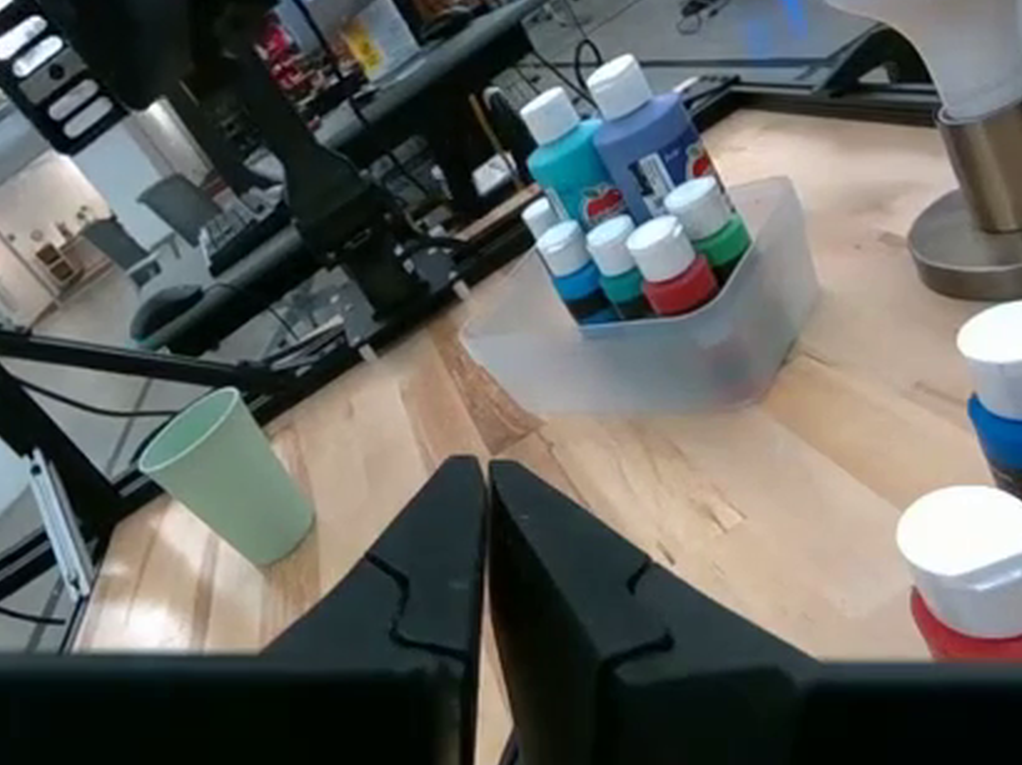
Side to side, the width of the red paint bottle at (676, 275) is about 3 cm.
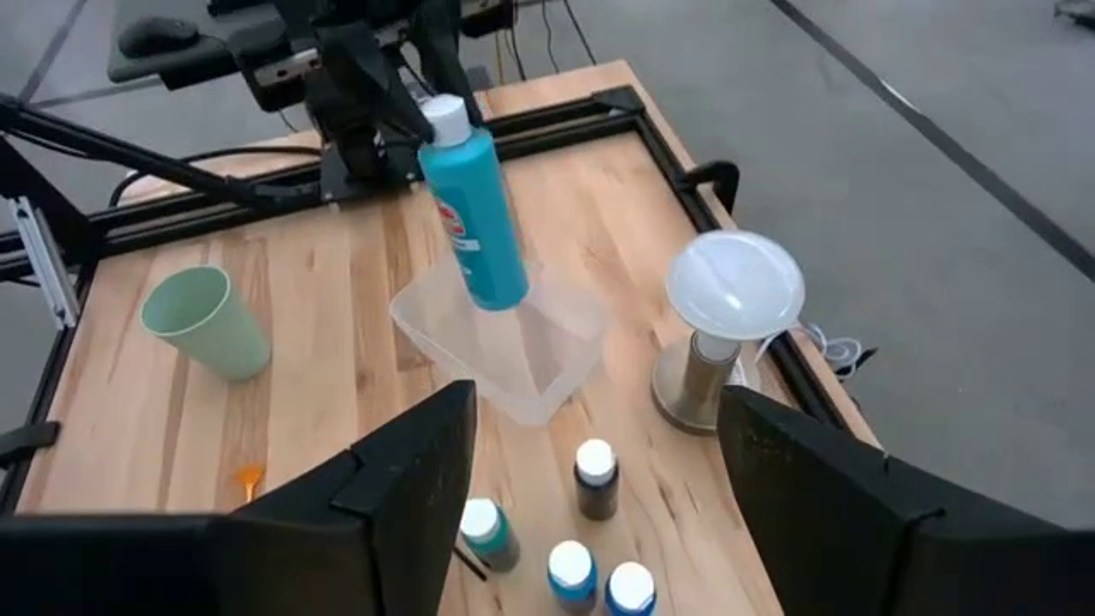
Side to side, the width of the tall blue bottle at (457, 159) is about 4 cm.
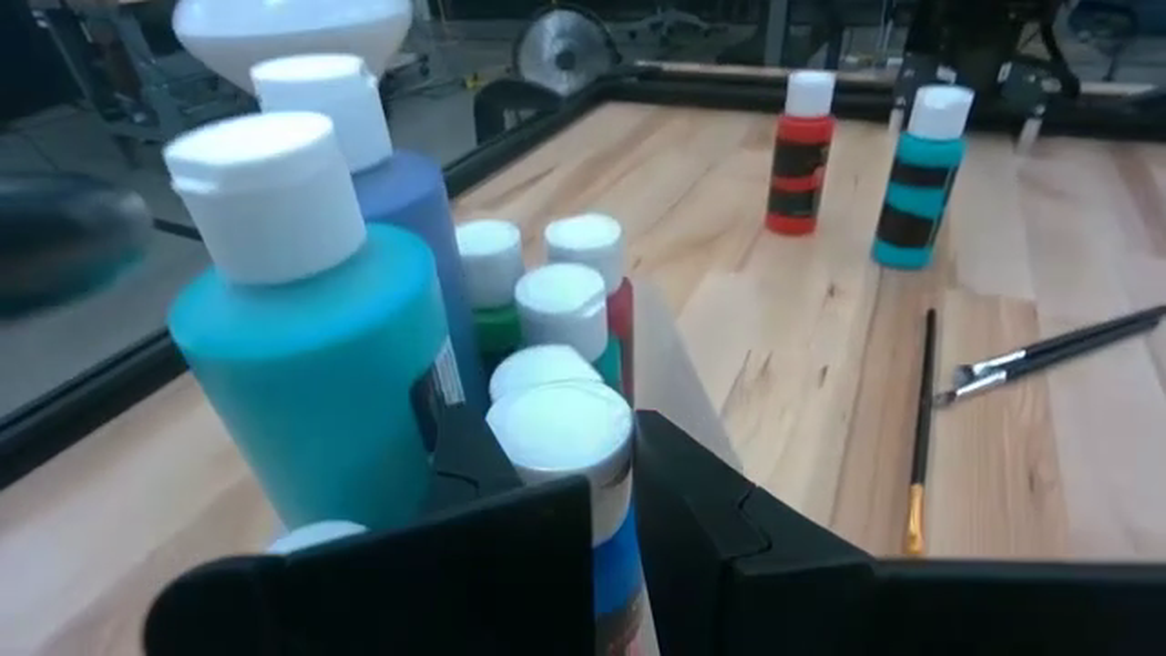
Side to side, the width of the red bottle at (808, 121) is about 3 cm.
